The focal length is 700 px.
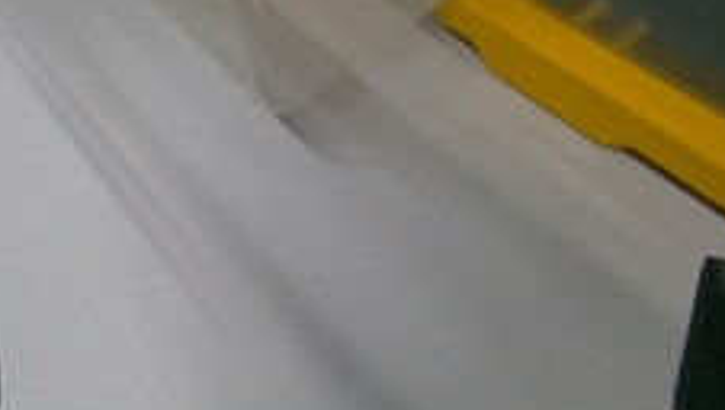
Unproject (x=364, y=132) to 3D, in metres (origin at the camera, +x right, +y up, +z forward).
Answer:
(0.000, 0.025, 0.246)

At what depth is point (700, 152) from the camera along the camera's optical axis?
0.687 ft

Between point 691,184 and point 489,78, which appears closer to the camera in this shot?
point 691,184

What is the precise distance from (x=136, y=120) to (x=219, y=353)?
4.00 inches

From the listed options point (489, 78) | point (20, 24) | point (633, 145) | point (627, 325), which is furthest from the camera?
point (20, 24)

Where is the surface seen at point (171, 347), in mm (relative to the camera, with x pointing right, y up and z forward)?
(-59, -44, 207)

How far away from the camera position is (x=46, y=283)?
0.22 m

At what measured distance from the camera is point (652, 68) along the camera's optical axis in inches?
8.78

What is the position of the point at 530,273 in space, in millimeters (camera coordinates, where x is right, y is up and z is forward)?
(49, -21, 215)

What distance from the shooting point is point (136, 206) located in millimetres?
235

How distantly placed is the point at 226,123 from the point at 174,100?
2.5 cm

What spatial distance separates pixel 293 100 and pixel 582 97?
9.0 cm

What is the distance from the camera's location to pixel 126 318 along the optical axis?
21.3 cm

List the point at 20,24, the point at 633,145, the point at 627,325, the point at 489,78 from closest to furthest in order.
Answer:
1. the point at 627,325
2. the point at 633,145
3. the point at 489,78
4. the point at 20,24

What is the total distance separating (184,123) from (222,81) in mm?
23

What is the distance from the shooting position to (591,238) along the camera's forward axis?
8.68 inches

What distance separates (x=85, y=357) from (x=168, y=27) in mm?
142

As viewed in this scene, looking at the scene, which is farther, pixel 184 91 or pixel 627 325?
pixel 184 91

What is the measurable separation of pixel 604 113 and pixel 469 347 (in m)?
0.09

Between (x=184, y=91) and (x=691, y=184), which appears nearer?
(x=691, y=184)

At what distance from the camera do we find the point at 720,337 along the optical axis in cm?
8.7

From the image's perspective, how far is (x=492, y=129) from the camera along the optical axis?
24.5 centimetres

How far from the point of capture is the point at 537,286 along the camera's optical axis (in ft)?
0.70
